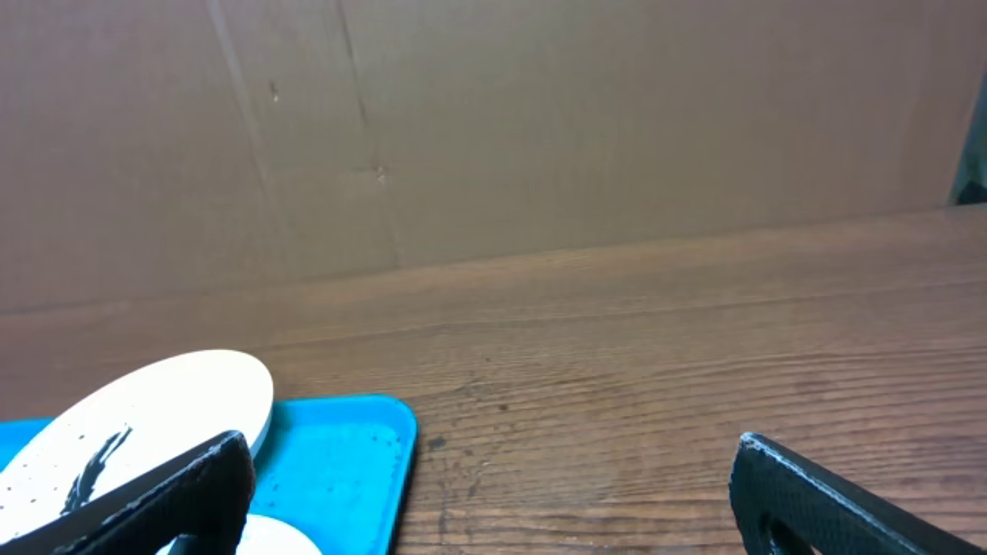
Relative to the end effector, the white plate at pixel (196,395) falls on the left.
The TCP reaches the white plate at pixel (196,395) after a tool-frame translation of 247 millimeters left, 194 millimeters down and 264 millimeters forward.
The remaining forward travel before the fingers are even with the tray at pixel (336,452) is 200 millimeters.
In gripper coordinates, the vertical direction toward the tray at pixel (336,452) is down.
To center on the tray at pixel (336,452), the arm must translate left.
